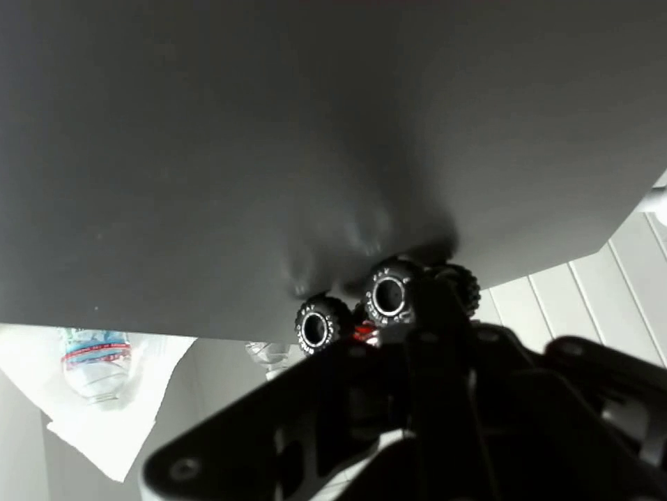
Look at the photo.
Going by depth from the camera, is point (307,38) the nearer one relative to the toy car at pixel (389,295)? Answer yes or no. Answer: yes
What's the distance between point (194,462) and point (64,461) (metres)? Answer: about 0.805 metres
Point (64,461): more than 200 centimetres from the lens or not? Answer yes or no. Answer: no
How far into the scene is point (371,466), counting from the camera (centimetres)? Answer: about 8.8 centimetres
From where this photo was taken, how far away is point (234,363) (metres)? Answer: about 1.201 metres
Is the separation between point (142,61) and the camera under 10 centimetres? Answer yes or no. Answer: yes
